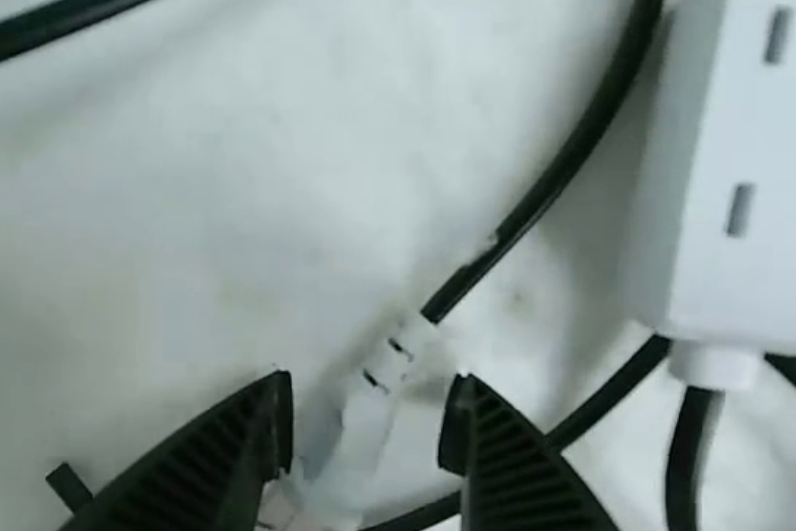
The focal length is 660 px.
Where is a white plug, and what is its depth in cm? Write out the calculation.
Pixel: (345, 424)
Edge pixels: (296, 423), (381, 457)
Span in pixels = √((381 − 296)² + (457 − 423)²) = 92 px
Actual span ≈ 1.9 cm
Depth = focal length × actual span / span in pixels = 660 × 1.9 / 92 = 13.6 cm
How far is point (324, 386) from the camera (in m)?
0.13
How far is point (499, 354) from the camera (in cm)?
12.6
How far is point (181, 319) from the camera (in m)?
0.13
